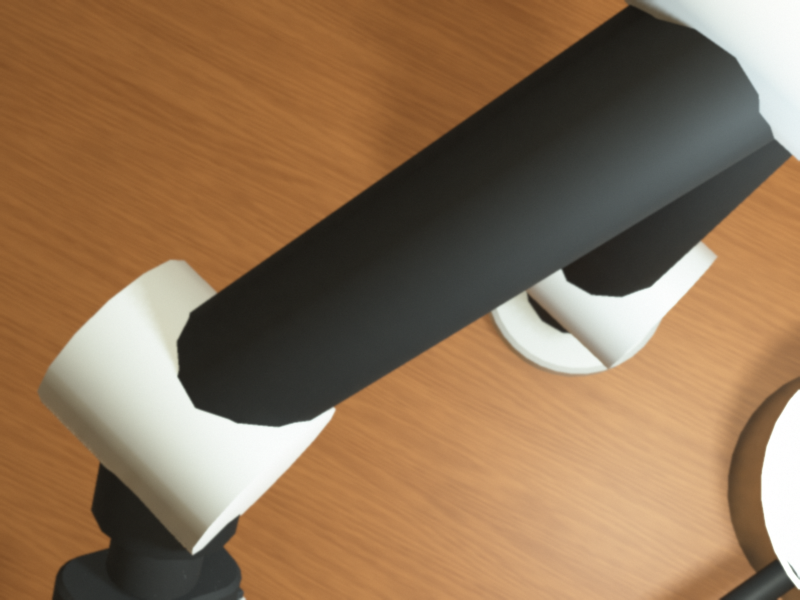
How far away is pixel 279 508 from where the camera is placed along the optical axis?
3.408 feet

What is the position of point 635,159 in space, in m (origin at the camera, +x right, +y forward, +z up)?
(0.093, 0.550, 0.056)

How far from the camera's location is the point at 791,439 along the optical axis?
1040 millimetres

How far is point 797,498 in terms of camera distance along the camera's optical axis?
1.034 meters

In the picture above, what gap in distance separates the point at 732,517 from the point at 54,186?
22.52 inches

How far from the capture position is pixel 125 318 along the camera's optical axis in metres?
0.670

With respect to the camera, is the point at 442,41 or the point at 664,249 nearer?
the point at 664,249

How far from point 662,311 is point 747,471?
0.185 m

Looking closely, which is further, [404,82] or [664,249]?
[404,82]

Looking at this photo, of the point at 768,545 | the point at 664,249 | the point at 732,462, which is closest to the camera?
the point at 664,249

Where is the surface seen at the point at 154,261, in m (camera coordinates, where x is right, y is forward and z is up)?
(-0.188, 1.066, 0.030)

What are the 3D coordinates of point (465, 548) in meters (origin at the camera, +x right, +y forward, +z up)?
(0.049, 1.034, -0.185)

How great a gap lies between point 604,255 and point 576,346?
0.763 feet

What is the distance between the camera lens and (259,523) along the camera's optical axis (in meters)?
1.037

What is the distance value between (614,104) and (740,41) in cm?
5.6

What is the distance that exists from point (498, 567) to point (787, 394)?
0.806 feet

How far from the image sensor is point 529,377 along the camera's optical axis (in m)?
1.052

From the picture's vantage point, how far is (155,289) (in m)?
0.681

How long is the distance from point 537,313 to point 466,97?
0.186m

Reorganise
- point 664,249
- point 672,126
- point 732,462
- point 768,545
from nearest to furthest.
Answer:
point 672,126 → point 664,249 → point 768,545 → point 732,462

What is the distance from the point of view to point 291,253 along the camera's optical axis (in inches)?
25.22

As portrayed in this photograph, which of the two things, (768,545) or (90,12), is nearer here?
(768,545)

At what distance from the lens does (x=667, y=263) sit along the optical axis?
79.1 centimetres
